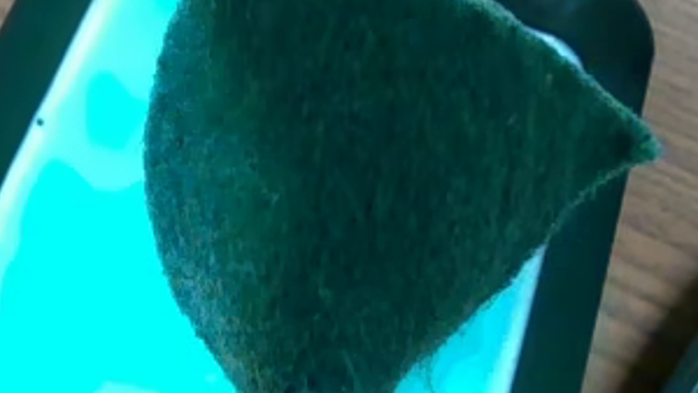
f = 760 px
point column 561, row 301 depth from viewpoint	235 mm
range to point column 452, row 136	84 mm
far object point column 506, row 115 vs point column 36, row 215	Point column 36, row 215
point column 668, row 266 vs point column 380, row 143 farther	Point column 668, row 266
lens-to-point column 610, row 343 distance	255 mm
estimated 3D distance, point column 452, row 136 to point column 668, row 266	208 mm
spatial distance point column 380, row 143 to point column 610, row 343	198 mm
measured distance point column 506, row 115 to point column 561, row 301	161 mm
